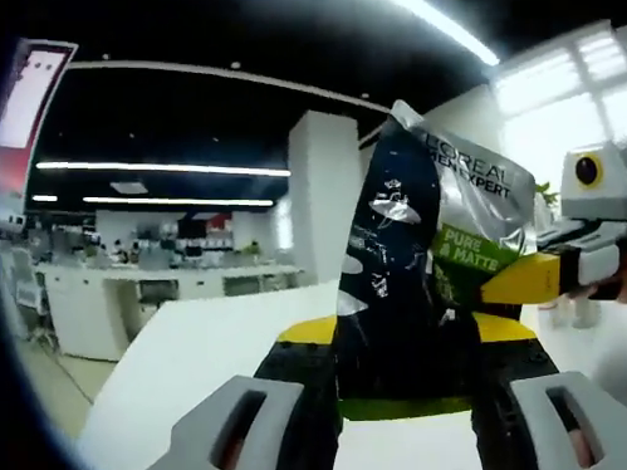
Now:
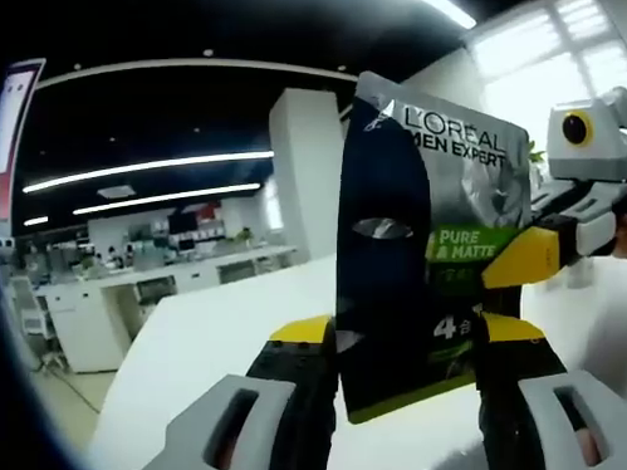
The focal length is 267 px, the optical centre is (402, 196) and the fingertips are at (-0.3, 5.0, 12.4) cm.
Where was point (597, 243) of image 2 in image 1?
[599, 274]
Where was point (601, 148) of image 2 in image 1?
[610, 188]
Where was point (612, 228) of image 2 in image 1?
[616, 261]
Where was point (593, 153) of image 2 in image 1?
[603, 193]
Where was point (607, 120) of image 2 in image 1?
[618, 162]
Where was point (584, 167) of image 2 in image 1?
[594, 206]
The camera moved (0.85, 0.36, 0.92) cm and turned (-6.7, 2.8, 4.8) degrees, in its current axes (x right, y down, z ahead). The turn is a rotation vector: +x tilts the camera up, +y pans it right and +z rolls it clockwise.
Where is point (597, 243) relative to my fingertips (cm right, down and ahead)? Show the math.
Match in image 1: (599, 274)
Lens distortion: too large to triangulate
Depth by eye ≈ 13.2 cm
Right of the camera ≈ 12.2 cm
Down from the camera ≈ 2.9 cm
Offset = (right, down, depth) - fingertips = (12.2, 2.9, 13.2) - (-0.3, 5.0, 12.4) = (12.5, -2.1, 0.8) cm
Between the fingers? no
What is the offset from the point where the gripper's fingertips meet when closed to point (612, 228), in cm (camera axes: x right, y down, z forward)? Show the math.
Match in image 1: (616, 261)
Lens distortion: too large to triangulate
Depth by eye ≈ 13.1 cm
Right of the camera ≈ 13.5 cm
Down from the camera ≈ 2.0 cm
Offset = (right, down, depth) - fingertips = (13.5, 2.0, 13.1) - (-0.3, 5.0, 12.4) = (13.8, -3.0, 0.7) cm
Between the fingers? no
